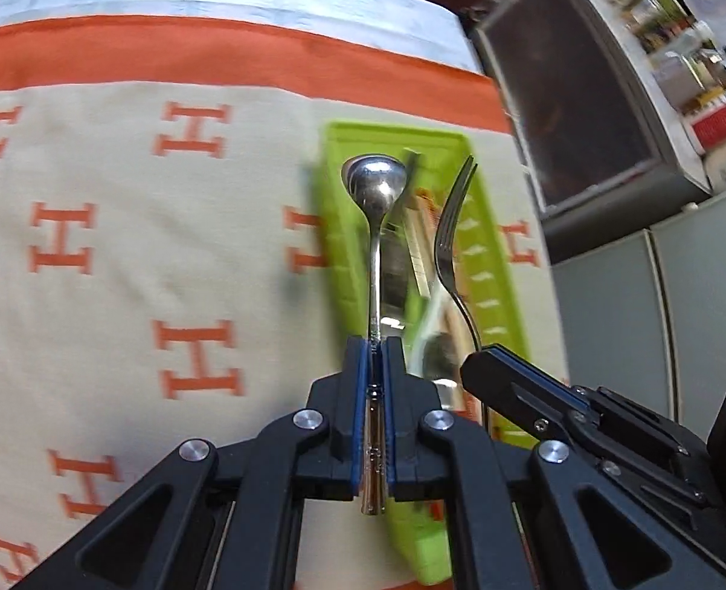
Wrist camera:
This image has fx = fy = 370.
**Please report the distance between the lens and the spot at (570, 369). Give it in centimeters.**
I'd estimate 64 cm.

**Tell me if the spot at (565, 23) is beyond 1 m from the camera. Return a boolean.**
False

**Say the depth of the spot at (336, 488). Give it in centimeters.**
Looks like 7 cm.

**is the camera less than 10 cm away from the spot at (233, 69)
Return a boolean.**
False

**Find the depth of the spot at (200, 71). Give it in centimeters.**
Roughly 22 cm.

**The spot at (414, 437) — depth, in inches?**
I'd estimate 3 in.

